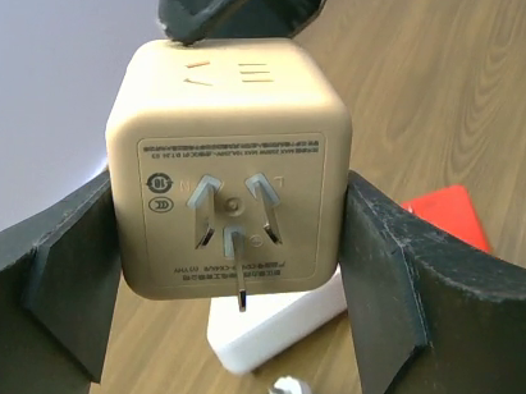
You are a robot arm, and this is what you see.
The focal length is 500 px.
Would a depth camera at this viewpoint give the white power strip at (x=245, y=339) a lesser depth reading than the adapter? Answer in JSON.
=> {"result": "no"}
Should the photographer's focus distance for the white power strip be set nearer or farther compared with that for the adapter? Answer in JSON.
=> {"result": "farther"}
